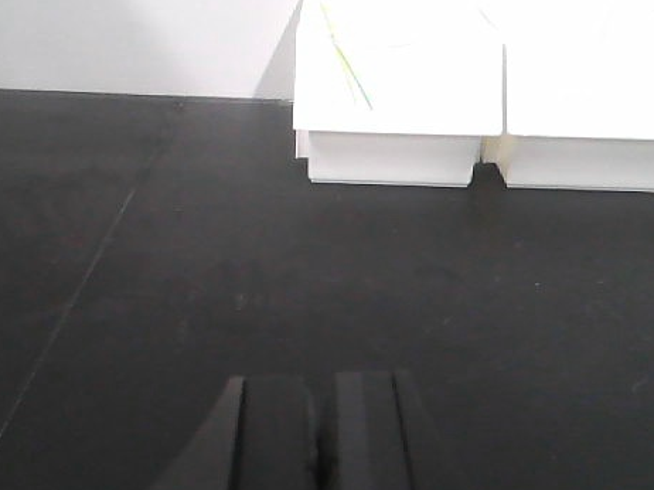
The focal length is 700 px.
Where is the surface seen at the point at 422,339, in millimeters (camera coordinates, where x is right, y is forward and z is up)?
(54, 391, -53)

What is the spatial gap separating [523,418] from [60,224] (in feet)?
1.096

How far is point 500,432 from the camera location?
332 millimetres

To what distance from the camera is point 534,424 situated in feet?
1.110

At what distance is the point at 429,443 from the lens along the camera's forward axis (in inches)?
3.70

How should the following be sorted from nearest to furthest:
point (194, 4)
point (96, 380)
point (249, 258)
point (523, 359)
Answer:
point (96, 380) → point (523, 359) → point (249, 258) → point (194, 4)

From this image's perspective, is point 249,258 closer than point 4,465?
No

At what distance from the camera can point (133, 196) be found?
532 mm

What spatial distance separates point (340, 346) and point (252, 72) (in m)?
0.435

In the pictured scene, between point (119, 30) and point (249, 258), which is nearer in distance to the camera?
point (249, 258)

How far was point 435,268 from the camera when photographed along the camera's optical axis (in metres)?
0.456

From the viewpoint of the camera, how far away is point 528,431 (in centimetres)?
33.4

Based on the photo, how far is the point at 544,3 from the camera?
27.26 inches

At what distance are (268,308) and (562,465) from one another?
0.590 ft

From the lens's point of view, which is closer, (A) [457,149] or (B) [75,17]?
(A) [457,149]

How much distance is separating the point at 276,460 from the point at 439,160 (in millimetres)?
476

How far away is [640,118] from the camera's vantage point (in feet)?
1.726

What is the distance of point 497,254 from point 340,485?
40.6cm

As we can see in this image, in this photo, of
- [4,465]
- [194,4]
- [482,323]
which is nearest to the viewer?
[4,465]

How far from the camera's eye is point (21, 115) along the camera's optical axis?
26.45 inches

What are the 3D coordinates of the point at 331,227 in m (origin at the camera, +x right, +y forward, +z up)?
(0.004, 0.497, 0.012)

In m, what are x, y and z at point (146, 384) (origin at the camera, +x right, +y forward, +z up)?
(-0.091, 0.352, -0.070)

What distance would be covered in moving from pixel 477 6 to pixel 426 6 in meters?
0.048
